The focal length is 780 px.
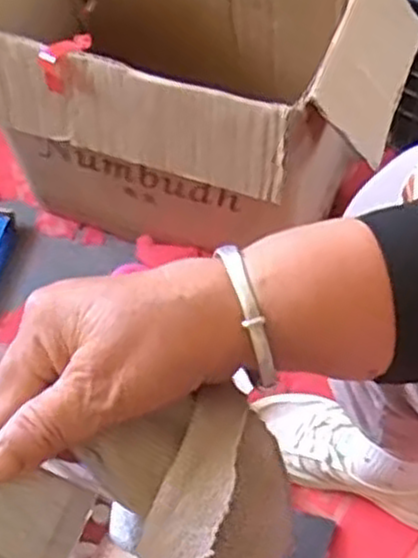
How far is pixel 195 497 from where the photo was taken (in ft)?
0.984

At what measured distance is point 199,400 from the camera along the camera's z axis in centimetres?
32.4

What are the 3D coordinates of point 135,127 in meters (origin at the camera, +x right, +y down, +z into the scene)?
(-0.067, -0.137, 0.730)

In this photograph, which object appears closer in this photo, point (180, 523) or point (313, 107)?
point (180, 523)

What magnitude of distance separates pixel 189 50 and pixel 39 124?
23.3cm

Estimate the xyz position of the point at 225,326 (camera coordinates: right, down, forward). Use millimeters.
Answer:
(6, 18, 294)

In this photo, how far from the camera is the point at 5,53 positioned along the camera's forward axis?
0.745 meters

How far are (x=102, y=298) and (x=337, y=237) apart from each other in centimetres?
9.5

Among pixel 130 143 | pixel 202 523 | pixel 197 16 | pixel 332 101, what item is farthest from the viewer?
pixel 197 16

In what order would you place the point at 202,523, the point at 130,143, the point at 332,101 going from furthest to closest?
the point at 130,143 > the point at 332,101 > the point at 202,523

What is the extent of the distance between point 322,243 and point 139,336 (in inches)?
3.17

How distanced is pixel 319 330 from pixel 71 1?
2.535 ft

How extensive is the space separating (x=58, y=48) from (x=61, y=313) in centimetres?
49.1

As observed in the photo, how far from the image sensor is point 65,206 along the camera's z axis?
98.7 cm

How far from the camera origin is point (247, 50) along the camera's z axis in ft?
2.957

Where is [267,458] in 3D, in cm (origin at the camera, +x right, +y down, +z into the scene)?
(2.5, 7.6, 32.4)

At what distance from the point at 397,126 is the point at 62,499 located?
79.4 centimetres

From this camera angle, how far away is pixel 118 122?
73.7cm

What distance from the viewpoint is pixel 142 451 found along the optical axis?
0.307 meters

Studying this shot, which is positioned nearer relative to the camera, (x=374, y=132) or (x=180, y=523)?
(x=180, y=523)

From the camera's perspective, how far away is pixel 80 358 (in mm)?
292

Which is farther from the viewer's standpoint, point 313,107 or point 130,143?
point 130,143

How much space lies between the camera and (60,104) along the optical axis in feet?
2.493
